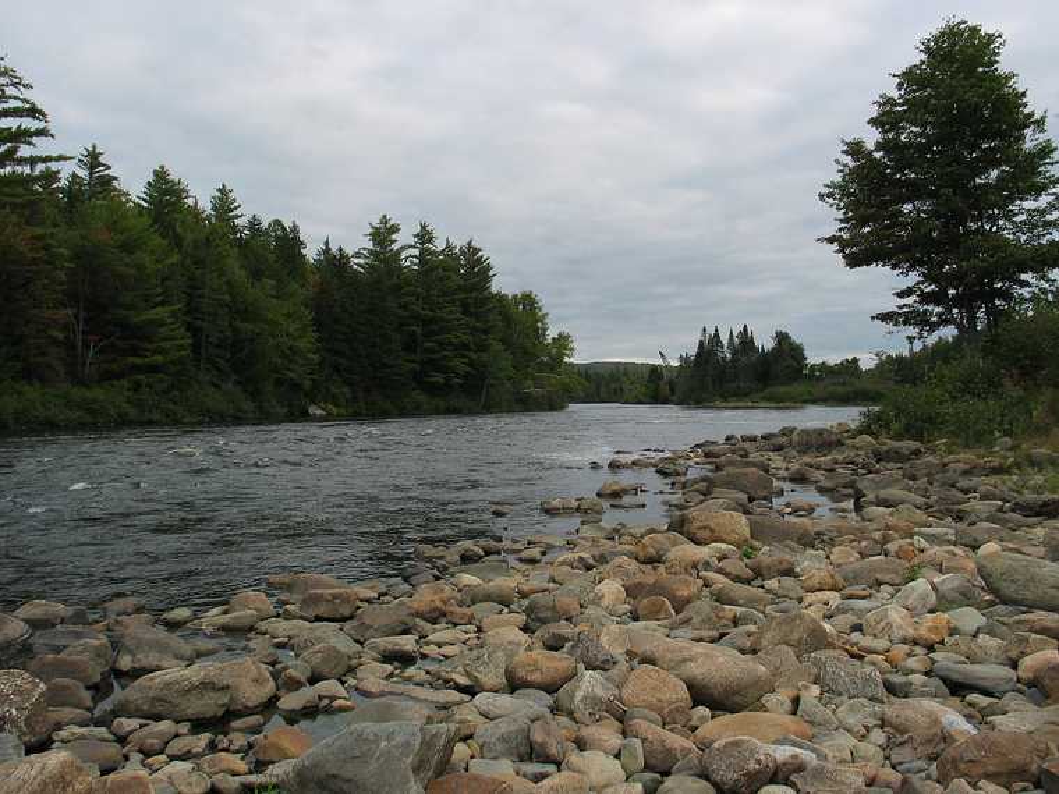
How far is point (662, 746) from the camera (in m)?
3.748
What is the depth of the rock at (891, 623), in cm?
539.1
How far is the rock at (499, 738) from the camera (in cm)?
397.9
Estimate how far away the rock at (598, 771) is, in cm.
364.6
